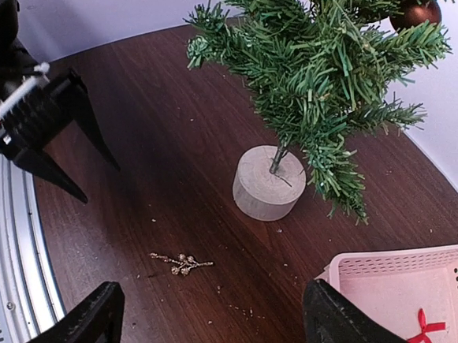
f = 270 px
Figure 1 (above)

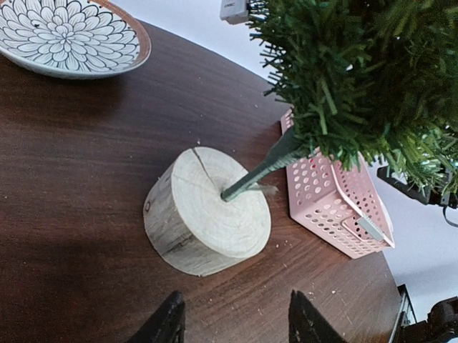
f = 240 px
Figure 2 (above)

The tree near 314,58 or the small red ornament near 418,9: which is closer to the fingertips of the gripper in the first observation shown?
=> the tree
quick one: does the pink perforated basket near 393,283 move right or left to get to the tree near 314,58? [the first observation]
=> left
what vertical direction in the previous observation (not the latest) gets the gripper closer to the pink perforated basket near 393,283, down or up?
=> down
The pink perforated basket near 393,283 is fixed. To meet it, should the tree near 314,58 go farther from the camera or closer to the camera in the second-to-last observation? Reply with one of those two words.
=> farther
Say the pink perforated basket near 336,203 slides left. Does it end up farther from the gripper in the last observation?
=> no
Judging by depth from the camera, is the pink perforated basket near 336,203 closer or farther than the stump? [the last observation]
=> farther
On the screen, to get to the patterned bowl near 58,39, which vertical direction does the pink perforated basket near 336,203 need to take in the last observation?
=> up
